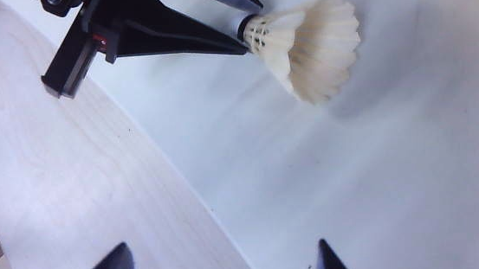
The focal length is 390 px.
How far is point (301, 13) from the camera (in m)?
0.223
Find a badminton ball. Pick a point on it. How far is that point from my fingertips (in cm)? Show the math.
Where the fingertips would meet: at (227, 246), depth: about 9.6 cm
Badminton ball: at (306, 42), depth: about 24.2 cm
Forward = object depth - fingertip depth = 24.2 - 9.6 = 14.6 cm
Right of the fingertips: about 3.5 cm
Down from the fingertips: about -6.8 cm
Straight-line distance = sqrt(forward^2 + right^2 + down^2) = sqrt(14.6^2 + 3.5^2 + (-6.8)^2) = 16.5 cm
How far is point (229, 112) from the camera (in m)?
0.263
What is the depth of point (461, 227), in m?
0.193
